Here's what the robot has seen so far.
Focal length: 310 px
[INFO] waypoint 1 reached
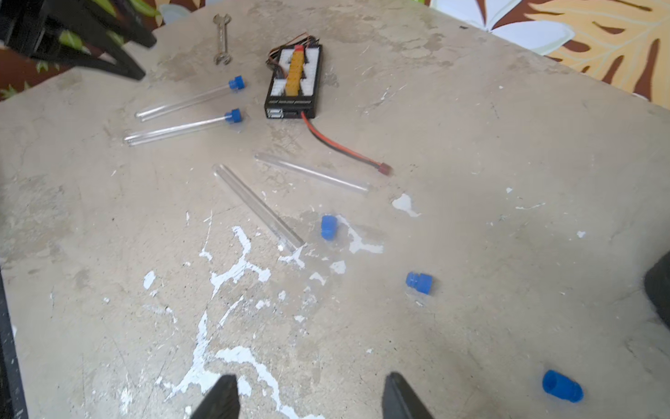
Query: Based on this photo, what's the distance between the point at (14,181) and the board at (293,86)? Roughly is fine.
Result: 387mm
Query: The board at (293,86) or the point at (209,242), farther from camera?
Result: the board at (293,86)
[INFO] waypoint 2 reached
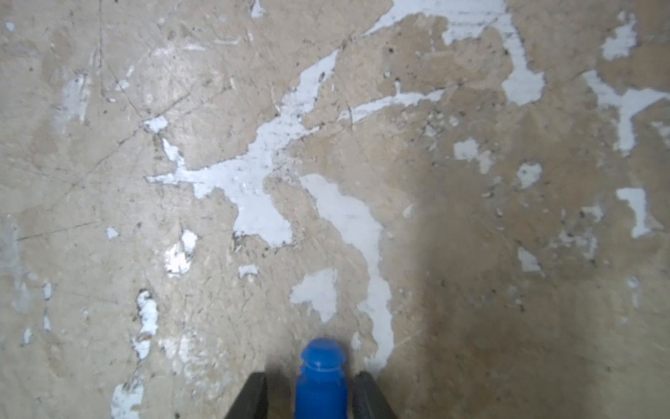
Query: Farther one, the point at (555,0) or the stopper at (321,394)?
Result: the point at (555,0)
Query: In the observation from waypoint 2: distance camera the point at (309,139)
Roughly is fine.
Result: 100mm
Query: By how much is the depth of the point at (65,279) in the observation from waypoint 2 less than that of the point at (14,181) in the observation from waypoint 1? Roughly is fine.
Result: 277mm
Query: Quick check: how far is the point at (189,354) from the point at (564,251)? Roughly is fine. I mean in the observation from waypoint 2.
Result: 126mm
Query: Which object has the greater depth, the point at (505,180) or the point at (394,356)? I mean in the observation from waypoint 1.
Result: the point at (505,180)
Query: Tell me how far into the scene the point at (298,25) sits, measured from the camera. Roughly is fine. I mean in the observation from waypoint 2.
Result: 101mm
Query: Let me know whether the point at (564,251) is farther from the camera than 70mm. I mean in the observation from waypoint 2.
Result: yes
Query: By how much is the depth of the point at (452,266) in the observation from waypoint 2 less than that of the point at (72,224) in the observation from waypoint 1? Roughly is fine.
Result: 227mm
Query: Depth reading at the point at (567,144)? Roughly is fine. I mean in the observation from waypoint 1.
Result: 377mm
